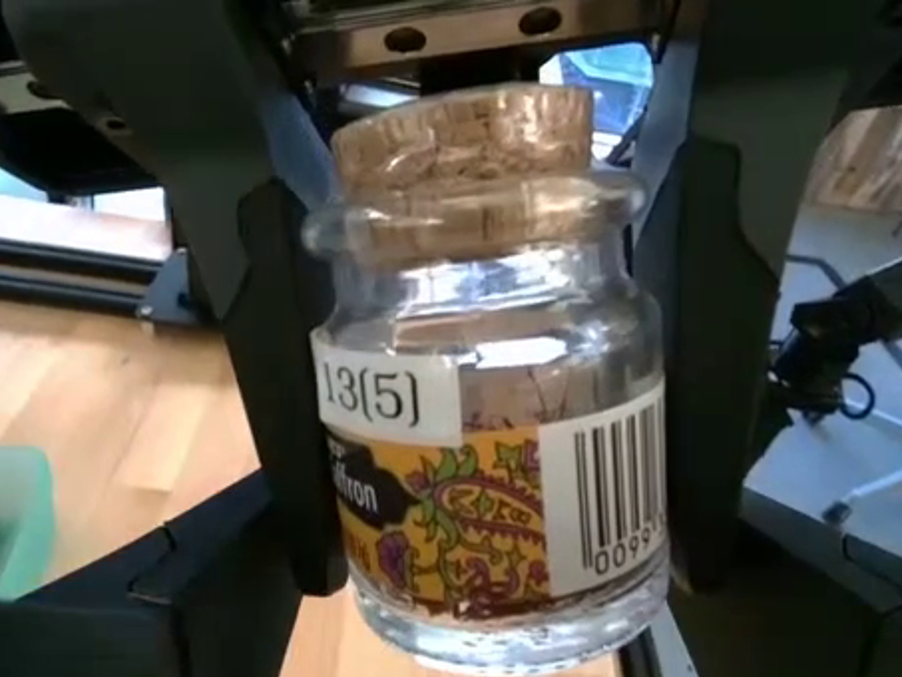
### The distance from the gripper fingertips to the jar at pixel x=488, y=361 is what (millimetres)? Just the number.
50

